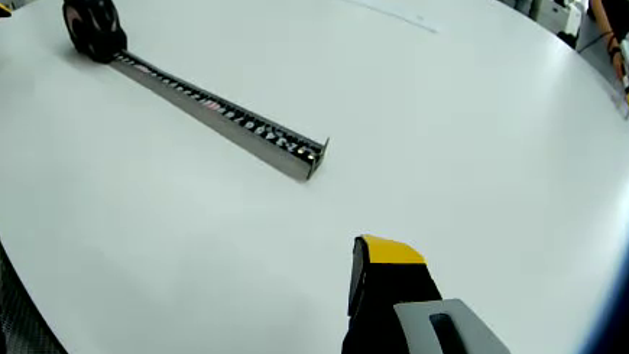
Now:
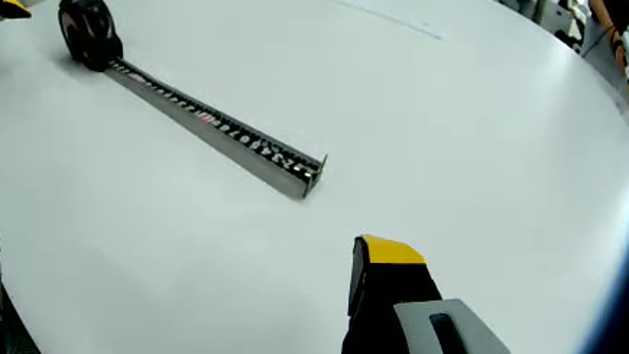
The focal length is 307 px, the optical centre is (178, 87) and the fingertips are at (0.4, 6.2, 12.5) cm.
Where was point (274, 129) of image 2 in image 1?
[276, 116]
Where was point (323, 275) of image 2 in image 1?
[323, 269]
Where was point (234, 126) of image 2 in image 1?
[239, 113]
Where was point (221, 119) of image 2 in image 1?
[226, 106]
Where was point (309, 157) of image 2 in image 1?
[312, 141]
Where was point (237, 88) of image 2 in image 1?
[240, 78]
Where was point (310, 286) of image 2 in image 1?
[309, 283]
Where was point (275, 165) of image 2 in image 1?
[279, 148]
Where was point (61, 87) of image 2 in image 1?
[65, 79]
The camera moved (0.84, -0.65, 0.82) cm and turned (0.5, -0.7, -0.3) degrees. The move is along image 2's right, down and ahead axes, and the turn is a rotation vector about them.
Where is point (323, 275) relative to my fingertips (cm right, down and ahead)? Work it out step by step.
Same point in image 1: (323, 269)
Lens distortion: too large to triangulate
Estimated depth ≈ 13.7 cm
Right of the camera ≈ 8.3 cm
Down from the camera ≈ 10.7 cm
From the fingertips = (right, down, depth) - fingertips = (8.3, 10.7, 13.7) - (0.4, 6.2, 12.5) = (7.9, 4.5, 1.2) cm
Between the fingers? no
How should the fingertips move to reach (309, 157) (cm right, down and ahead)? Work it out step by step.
Same point in image 1: (312, 141)
Lens distortion: too large to triangulate
Estimated depth ≈ 19.5 cm
Right of the camera ≈ 9.1 cm
Down from the camera ≈ 4.9 cm
From the fingertips = (right, down, depth) - fingertips = (9.1, 4.9, 19.5) - (0.4, 6.2, 12.5) = (8.7, -1.3, 7.0) cm
Between the fingers? no
